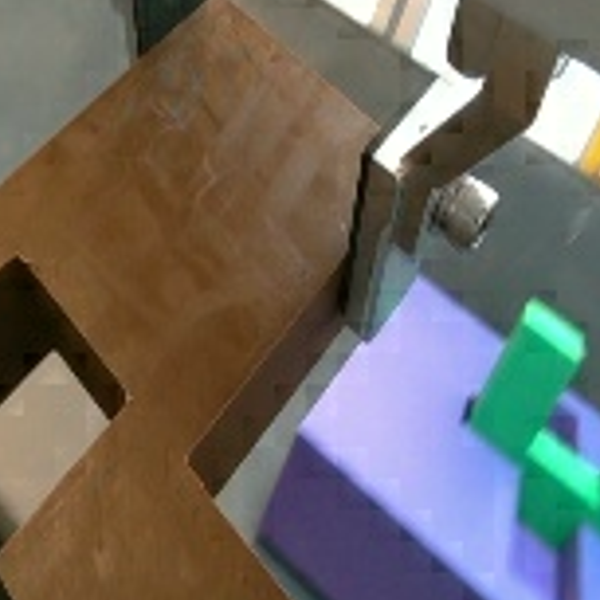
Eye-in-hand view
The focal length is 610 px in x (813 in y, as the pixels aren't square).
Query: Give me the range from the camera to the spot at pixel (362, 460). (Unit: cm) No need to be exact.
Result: 28
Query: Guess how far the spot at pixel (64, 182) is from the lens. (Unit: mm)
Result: 119
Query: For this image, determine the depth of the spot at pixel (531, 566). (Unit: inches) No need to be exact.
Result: 13
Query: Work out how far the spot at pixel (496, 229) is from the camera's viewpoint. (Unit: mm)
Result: 532
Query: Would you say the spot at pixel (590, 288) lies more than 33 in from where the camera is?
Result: nope
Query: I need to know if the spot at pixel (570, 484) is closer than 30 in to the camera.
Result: yep
